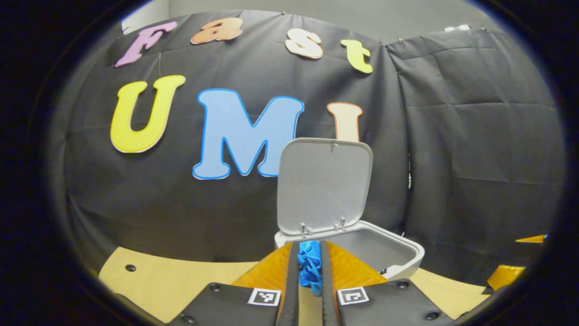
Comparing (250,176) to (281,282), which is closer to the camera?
(281,282)

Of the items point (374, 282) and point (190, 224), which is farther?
point (190, 224)

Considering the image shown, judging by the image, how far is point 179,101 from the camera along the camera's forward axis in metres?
0.458

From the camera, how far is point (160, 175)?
1.474ft

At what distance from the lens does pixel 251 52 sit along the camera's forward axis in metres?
0.525

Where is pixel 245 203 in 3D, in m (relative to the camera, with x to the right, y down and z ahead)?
(-0.145, 0.148, 0.544)

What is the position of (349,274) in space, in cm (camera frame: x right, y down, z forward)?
(3.0, 6.7, 7.0)

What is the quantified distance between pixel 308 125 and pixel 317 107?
95 mm

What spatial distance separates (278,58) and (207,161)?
19.72 inches

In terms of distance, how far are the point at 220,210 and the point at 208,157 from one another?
7.69 inches

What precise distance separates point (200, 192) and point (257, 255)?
33.3 cm

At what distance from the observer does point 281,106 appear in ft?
1.873

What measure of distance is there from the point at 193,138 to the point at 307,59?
554mm

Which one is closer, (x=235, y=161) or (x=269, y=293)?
(x=269, y=293)

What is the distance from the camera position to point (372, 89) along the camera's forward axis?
2.315 feet

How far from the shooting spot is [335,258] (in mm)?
92

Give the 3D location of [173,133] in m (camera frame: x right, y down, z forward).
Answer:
(-0.376, -0.108, 0.461)

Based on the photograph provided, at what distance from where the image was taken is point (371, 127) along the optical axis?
699 millimetres

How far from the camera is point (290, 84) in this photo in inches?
22.91

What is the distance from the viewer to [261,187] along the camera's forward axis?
0.563m

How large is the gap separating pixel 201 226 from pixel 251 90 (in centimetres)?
55.0
